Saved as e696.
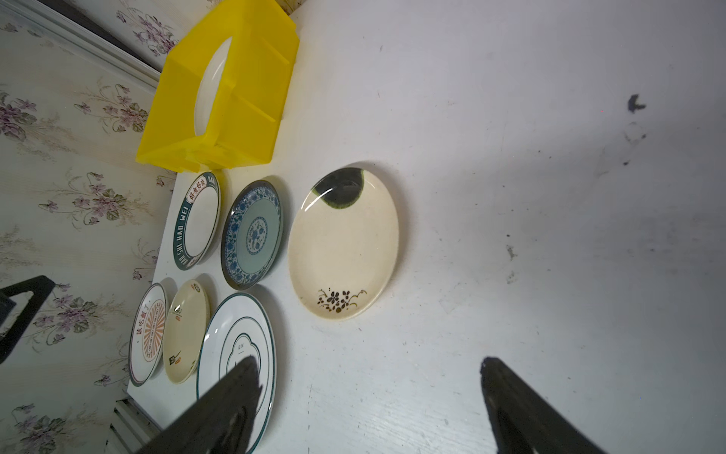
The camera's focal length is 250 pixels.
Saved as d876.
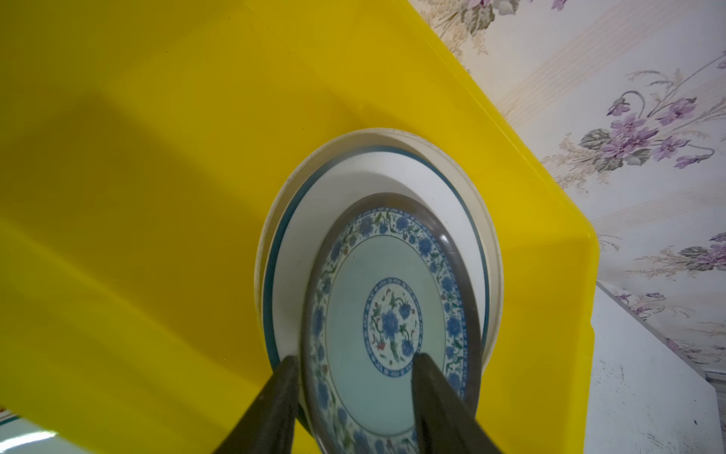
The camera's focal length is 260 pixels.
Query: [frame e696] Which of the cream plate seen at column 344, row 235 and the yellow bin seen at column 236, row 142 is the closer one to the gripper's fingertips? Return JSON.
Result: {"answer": "cream plate"}
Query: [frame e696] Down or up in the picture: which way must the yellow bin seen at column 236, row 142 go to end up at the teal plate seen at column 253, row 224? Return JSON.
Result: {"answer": "down"}
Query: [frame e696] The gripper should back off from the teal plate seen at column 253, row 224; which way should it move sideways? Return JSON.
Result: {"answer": "right"}
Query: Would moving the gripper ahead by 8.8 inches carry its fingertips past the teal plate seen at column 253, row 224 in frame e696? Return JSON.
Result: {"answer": false}
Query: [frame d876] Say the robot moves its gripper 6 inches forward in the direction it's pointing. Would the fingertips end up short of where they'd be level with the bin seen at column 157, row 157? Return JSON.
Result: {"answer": false}
